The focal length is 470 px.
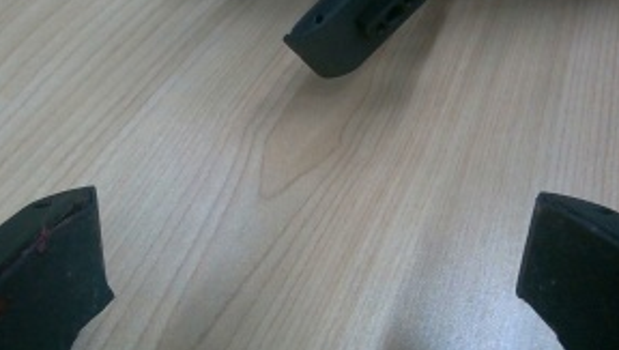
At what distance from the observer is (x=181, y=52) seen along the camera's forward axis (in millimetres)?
178

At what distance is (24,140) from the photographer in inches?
5.71

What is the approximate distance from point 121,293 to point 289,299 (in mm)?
44

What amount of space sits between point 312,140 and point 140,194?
2.29 inches

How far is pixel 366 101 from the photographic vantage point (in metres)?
0.171

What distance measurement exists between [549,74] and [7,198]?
197 millimetres

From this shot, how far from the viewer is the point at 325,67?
14.3 cm

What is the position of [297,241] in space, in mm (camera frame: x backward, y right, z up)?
(-133, -4, -19)

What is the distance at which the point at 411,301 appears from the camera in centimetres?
12.6

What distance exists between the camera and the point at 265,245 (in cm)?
13.1

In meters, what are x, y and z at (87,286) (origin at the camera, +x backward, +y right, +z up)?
(-0.082, -0.041, -0.021)

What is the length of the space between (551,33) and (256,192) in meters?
0.149

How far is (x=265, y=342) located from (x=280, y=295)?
0.52 inches

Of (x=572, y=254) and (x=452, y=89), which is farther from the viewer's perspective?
(x=452, y=89)

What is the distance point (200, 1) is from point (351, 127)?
0.302 ft

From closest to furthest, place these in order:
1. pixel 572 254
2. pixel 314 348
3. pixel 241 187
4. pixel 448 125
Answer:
1. pixel 572 254
2. pixel 314 348
3. pixel 241 187
4. pixel 448 125

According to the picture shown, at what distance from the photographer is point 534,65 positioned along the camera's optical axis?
0.193 metres

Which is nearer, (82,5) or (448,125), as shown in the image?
(448,125)

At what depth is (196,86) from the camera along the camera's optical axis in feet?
0.549

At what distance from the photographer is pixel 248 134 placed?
156mm

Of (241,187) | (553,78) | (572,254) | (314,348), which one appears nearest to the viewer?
(572,254)

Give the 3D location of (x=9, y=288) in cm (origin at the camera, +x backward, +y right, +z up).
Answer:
(-6.1, -4.2, -1.6)
